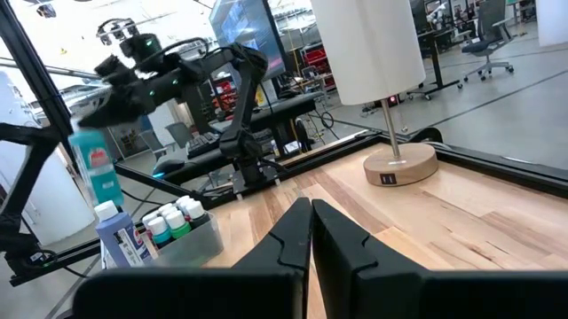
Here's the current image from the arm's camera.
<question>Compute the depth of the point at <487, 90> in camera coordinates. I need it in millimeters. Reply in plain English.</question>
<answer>The point at <487, 90> is at a depth of 3962 mm.</answer>
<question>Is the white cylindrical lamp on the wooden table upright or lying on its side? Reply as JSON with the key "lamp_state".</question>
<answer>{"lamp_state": "upright"}</answer>
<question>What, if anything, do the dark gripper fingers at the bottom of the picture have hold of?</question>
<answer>Nothing</answer>
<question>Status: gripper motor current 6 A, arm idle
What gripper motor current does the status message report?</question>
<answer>6 A</answer>
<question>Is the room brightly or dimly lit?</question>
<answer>Brightly lit</answer>
